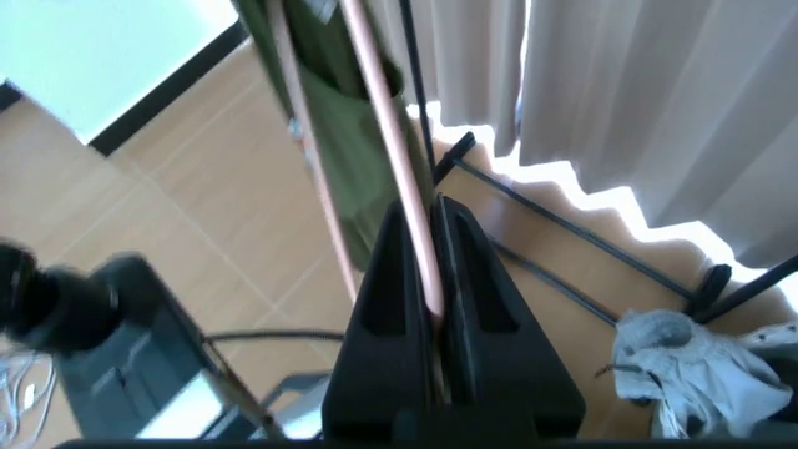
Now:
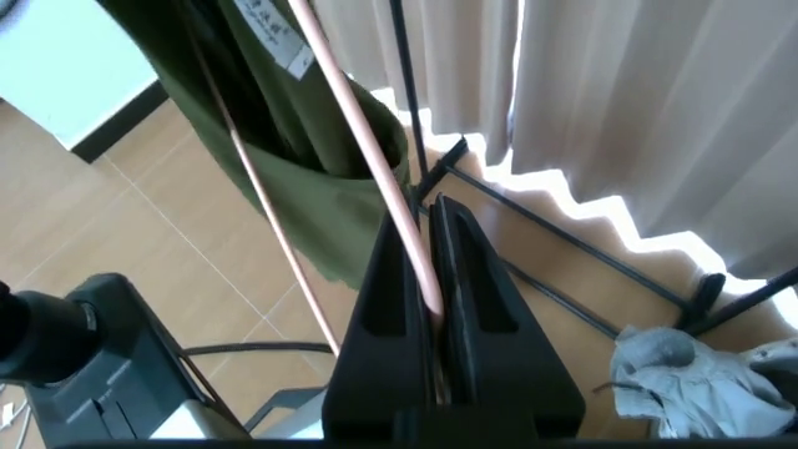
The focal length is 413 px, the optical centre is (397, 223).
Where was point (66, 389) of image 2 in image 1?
[91, 359]
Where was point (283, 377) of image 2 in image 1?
[292, 362]
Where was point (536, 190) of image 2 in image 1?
[544, 181]
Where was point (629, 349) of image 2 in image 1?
[628, 332]
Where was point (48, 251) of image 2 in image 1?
[67, 241]
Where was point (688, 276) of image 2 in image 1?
[696, 266]
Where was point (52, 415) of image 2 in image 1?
[78, 384]
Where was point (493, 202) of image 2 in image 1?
[499, 195]
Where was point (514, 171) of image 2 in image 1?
[522, 163]
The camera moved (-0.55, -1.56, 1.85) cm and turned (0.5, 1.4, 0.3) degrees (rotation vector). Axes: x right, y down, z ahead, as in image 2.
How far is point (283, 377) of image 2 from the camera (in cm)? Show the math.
Match in image 1: (292, 362)
Lens distortion: small
With the camera's turn undone = (292, 362) rotated by (-0.5, -1.4, -0.3) degrees = (282, 368)
Disparity in y = 368 - 377 = -9 px, too small to triangulate
Estimated depth: about 107.2 cm
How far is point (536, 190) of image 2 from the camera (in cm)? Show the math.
Match in image 1: (544, 181)
Lens distortion: small
With the camera's turn undone = (544, 181) rotated by (-0.5, -1.4, -0.3) degrees = (532, 184)
Disparity in y = 184 - 190 = -6 px, too small to triangulate
Estimated depth: about 110.0 cm
